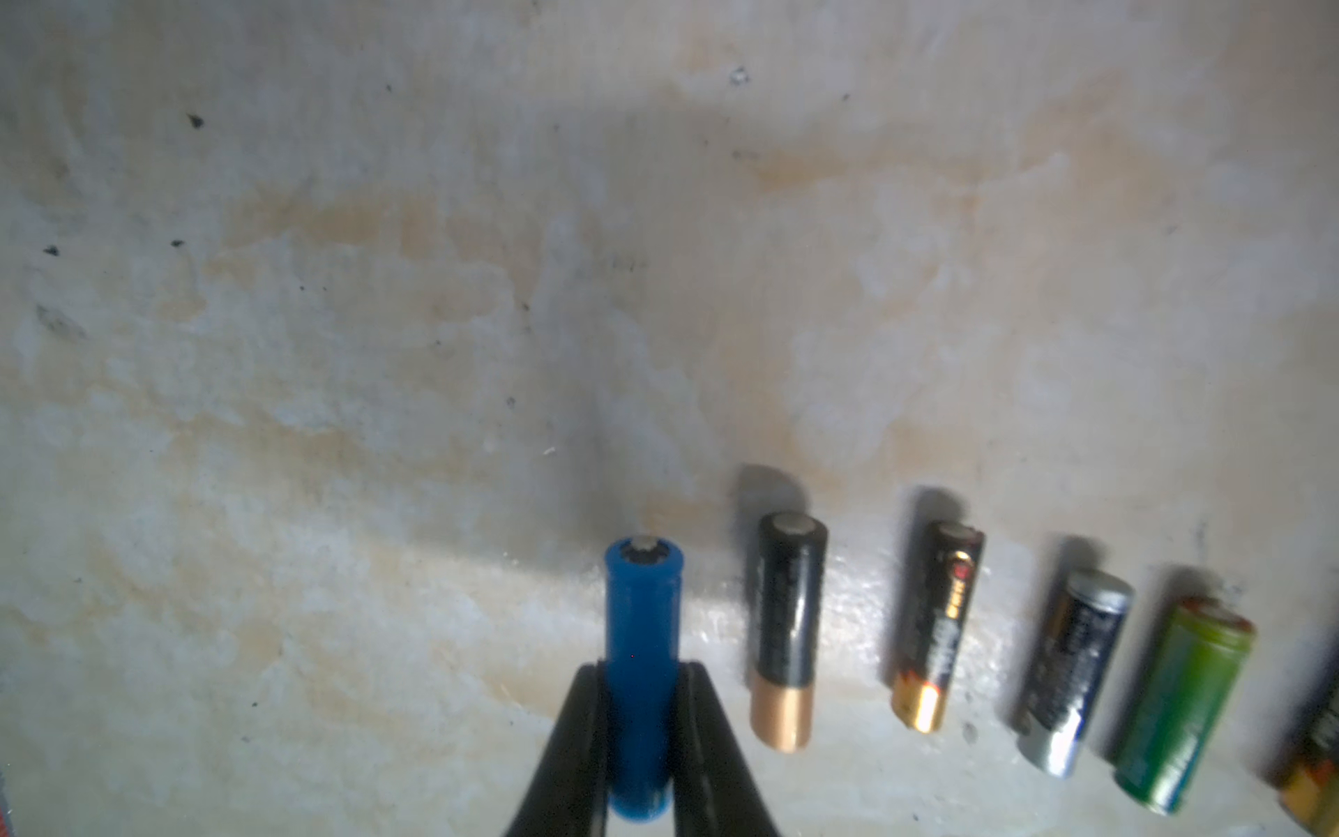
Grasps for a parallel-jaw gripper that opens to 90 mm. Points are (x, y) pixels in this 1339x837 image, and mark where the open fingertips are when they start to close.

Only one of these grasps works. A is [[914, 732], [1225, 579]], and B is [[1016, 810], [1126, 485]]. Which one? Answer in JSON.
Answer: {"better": "B", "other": "slips"}

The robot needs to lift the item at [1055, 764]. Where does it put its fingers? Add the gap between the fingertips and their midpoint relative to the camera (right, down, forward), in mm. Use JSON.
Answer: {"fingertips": [[1029, 770], [1093, 539]], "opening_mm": 55, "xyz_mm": [88, 50, 102]}

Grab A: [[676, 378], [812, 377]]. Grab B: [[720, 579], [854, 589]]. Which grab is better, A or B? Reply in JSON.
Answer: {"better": "B", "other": "misses"}

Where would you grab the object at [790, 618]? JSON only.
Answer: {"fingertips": [[706, 615], [863, 627]]}

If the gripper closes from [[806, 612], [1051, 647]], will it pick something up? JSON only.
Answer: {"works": false, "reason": "blocked"}

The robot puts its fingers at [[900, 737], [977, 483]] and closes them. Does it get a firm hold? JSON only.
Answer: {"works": true}

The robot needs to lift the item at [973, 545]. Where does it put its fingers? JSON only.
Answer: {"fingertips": [[853, 605], [1005, 631]]}

